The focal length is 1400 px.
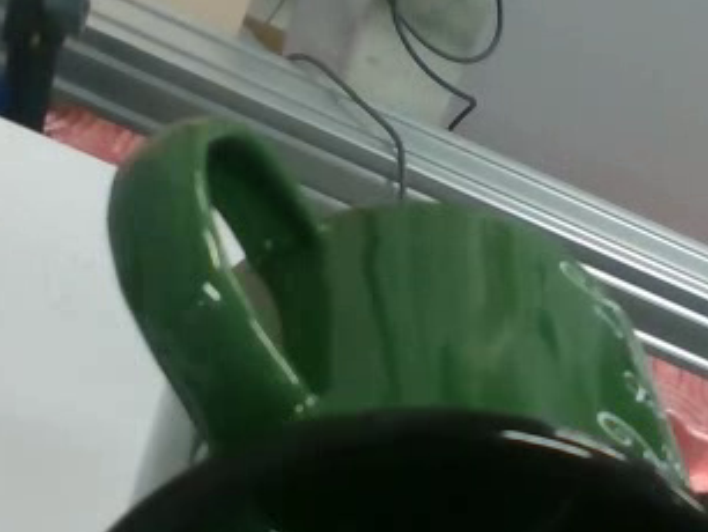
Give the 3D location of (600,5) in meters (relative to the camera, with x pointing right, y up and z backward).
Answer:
(0.167, 0.177, -0.947)

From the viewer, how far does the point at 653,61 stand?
959 millimetres

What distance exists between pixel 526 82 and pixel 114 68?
30.2 centimetres

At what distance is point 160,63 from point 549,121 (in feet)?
1.00

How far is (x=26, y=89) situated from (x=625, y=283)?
35.6 cm

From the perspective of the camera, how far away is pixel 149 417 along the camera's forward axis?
0.56 metres

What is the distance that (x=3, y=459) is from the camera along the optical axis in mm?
524

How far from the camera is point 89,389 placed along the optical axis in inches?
22.09

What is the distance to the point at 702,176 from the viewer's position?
3.276ft

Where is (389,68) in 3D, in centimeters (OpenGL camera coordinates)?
(4.9, 27.1, -192.0)

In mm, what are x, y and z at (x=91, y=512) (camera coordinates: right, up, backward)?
(-95, -90, -518)

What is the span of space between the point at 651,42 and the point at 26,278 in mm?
517

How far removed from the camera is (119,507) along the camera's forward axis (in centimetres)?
52.3

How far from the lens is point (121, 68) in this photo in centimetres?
83.1

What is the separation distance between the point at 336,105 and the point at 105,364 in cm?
31.7

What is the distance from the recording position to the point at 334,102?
0.85m

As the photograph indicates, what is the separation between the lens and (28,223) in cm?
62.2
